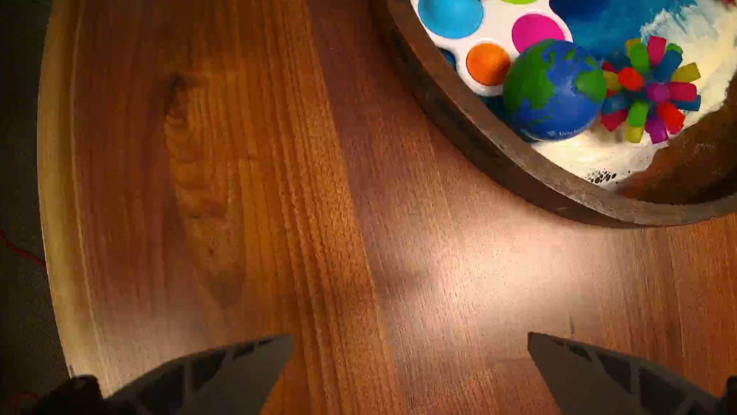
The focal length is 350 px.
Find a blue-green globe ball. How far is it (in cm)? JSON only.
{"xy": [555, 82], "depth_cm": 19.1}
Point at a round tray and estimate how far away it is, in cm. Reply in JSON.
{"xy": [693, 184], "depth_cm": 26.4}
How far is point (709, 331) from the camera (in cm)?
27.8
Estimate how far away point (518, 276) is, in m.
0.26
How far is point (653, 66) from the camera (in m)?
0.20
